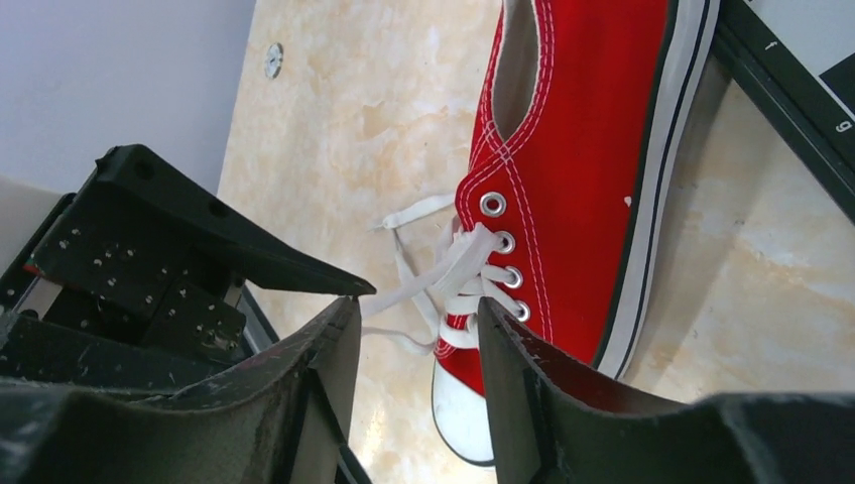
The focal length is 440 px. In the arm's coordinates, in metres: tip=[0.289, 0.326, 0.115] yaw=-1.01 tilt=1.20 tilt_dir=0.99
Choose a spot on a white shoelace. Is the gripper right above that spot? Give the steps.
White shoelace: pixel (464, 277)
Going straight down, the gripper lands at: (567, 306)
Gap right in the picture ≈ -0.008 m
Gap up in the picture ≈ 0.012 m
Picture right, in the arm's axes = (cos(yaw), sin(yaw)) = (cos(-1.01), sin(-1.01)) = (0.532, -0.847)
Picture up, in the arm's axes = (-sin(yaw), cos(yaw)) = (0.847, 0.532)
Move = gap right × picture right + gap up × picture up = -0.008 × (0.532, -0.847) + 0.012 × (0.847, 0.532) = (0.006, 0.013) m
New position = tip + move = (0.289, 0.326) + (0.006, 0.013) = (0.295, 0.339) m
Distance to move = √(0.006² + 0.013²) = 0.014 m
Lined up (within 0.02 m)? 0.014 < 0.02, so yes
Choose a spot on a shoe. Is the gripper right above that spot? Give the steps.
Shoe: pixel (547, 246)
Going straight down, the gripper lands at: (567, 306)
Gap right in the picture ≈ 0.027 m (as if seen from straight overhead; perspective puts the point's pixel left of the landing spot)
Gap up in the picture ≈ 0.022 m
Picture right, in the arm's axes = (cos(yaw), sin(yaw)) = (cos(-1.01), sin(-1.01)) = (0.532, -0.847)
Picture up, in the arm's axes = (-sin(yaw), cos(yaw)) = (0.847, 0.532)
Move = gap right × picture right + gap up × picture up = 0.027 × (0.532, -0.847) + 0.022 × (0.847, 0.532) = (0.033, -0.011) m
New position = tip + move = (0.289, 0.326) + (0.033, -0.011) = (0.322, 0.315) m
Distance to move = √(0.033² + (-0.011)²) = 0.035 m
Lined up (within 0.02 m)? 0.035 ≥ 0.02, so no
